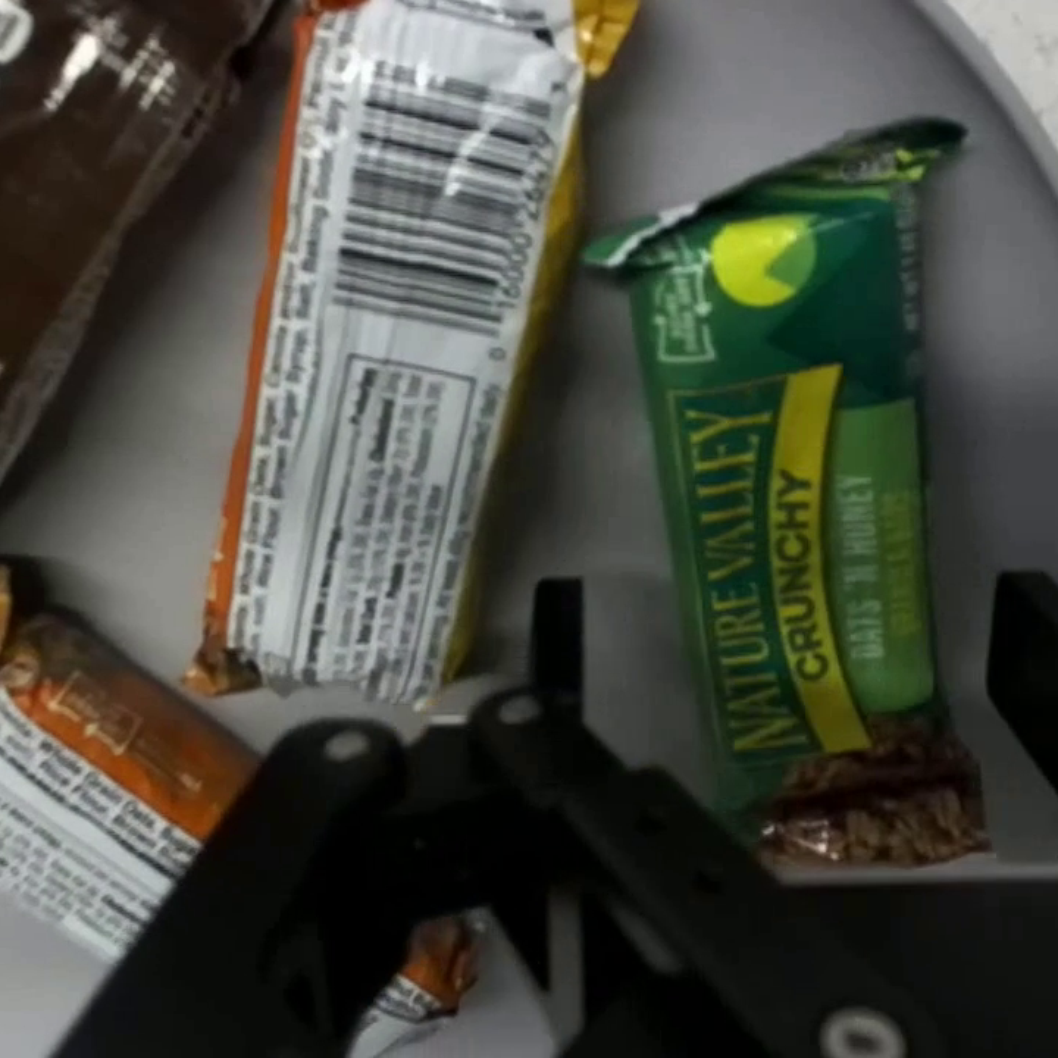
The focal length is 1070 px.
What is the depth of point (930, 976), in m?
0.084
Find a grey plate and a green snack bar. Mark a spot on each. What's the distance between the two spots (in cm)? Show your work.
Grey plate: pixel (751, 78), depth ≈ 15.7 cm
Green snack bar: pixel (770, 274), depth ≈ 14.8 cm
Gap in the image plane ≈ 3.1 cm
Depth gap = 15.7 − 14.8 = 0.9 cm
Total distance = √(gap in the image plane² + depth gap²) = √(3.1² + 0.9²) = 3.2 cm
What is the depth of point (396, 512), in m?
0.156
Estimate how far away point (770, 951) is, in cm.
7.7
